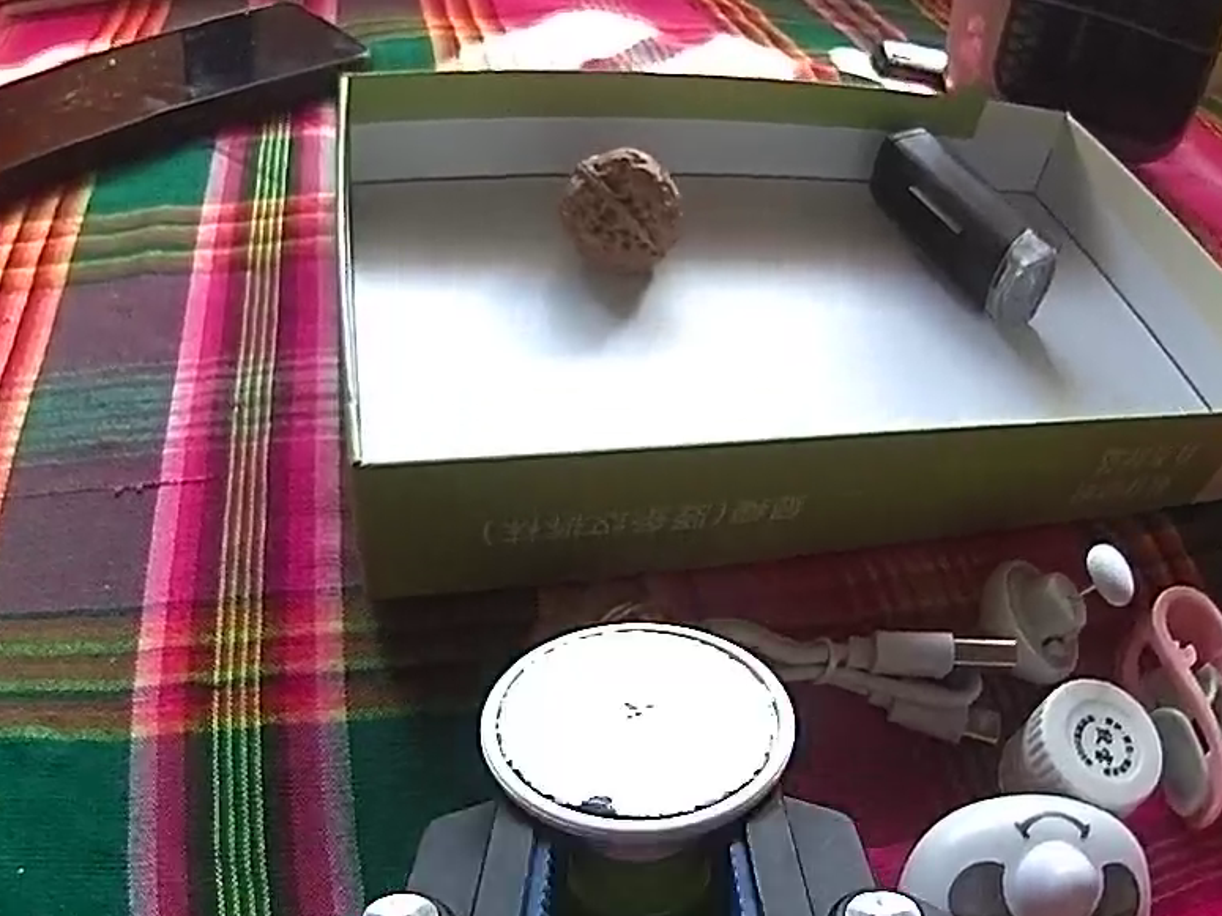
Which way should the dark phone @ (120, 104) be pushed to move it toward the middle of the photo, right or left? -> right
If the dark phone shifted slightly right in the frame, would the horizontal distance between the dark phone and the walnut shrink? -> yes
